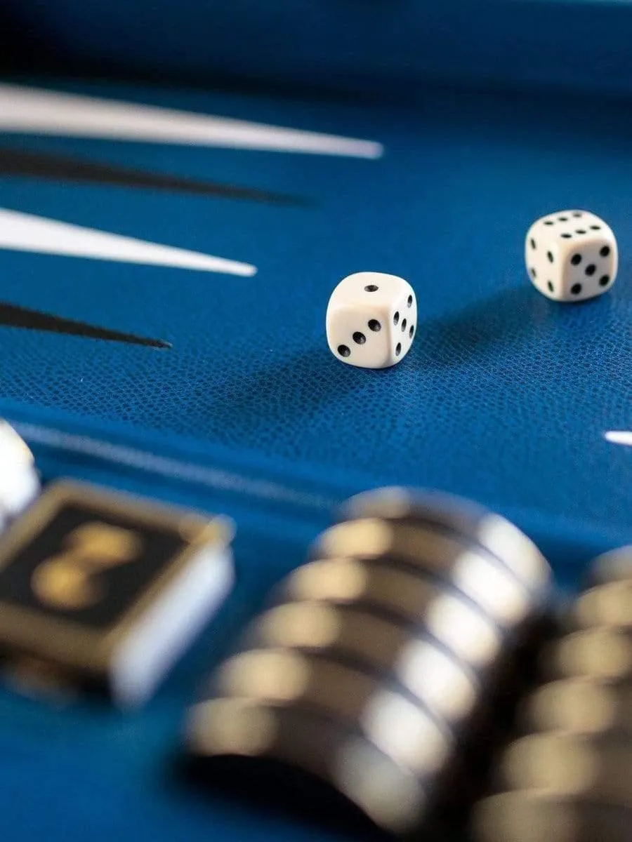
What's the minimum gripper opening that fits around the stack of game checkers at (383,661) (centimetres)?
3.8 cm

I'm curious how long the gold metal checker at (310,755) is. Answer in centimetres.
3.3 cm

